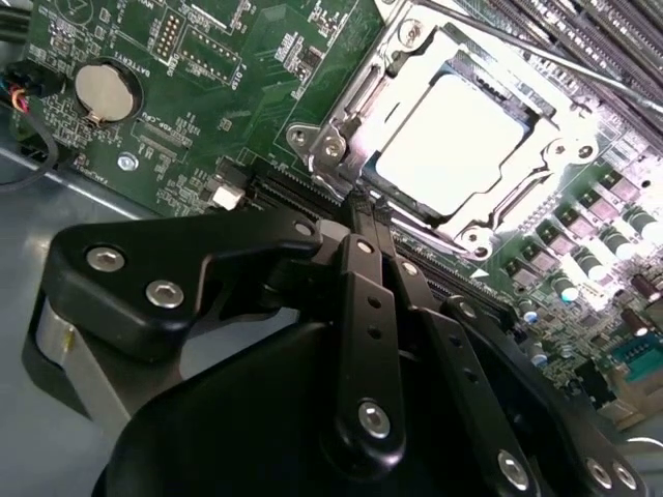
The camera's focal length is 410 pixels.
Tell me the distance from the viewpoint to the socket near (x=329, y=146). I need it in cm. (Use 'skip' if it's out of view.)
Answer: Depth: 15 cm.
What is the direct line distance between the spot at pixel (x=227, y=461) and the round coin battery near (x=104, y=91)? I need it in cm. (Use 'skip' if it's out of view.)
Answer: Just about 14 cm.
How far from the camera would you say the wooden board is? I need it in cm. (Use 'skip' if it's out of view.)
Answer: skip
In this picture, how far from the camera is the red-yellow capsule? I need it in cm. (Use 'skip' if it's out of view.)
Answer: skip
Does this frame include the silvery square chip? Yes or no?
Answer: yes
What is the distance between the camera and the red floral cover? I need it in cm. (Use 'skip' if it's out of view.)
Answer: skip
